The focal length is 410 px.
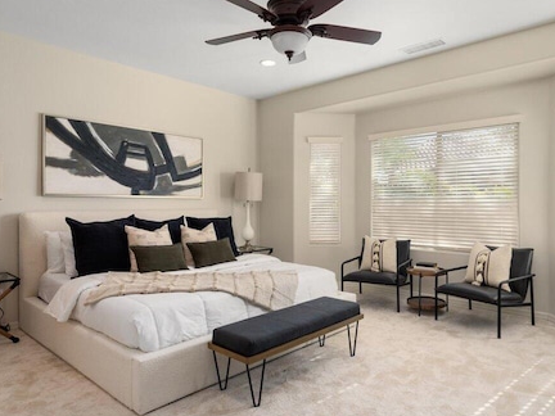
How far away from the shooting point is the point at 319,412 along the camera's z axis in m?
2.51

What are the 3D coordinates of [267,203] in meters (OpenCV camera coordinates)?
(-0.13, -0.06, 6.31)

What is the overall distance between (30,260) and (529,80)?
548 centimetres

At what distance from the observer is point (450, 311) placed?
4723mm

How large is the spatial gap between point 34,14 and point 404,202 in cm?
447

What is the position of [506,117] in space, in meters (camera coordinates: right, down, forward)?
(2.62, -1.03, 4.58)

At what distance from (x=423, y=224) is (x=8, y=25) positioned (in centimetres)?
492

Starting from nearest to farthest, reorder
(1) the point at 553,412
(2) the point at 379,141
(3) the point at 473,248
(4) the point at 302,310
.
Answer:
1. (1) the point at 553,412
2. (4) the point at 302,310
3. (3) the point at 473,248
4. (2) the point at 379,141

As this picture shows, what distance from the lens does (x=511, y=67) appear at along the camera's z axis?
12.9 ft

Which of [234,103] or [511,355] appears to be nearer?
[511,355]

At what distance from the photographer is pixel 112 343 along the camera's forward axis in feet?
9.31

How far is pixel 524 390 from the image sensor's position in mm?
2723

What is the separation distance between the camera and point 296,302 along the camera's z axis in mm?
3639

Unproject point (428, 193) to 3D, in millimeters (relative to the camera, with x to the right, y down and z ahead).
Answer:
(1967, -189, 5264)

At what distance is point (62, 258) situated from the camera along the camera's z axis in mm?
4147

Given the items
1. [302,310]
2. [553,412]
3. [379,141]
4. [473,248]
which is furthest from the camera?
[379,141]

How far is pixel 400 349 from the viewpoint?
3.54 m

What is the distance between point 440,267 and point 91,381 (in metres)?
3.89

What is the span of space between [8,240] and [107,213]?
0.94 meters

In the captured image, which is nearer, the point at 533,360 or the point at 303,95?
the point at 533,360

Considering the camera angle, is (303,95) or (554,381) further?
(303,95)

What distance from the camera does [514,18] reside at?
3.56m

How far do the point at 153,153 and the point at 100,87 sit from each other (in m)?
0.91
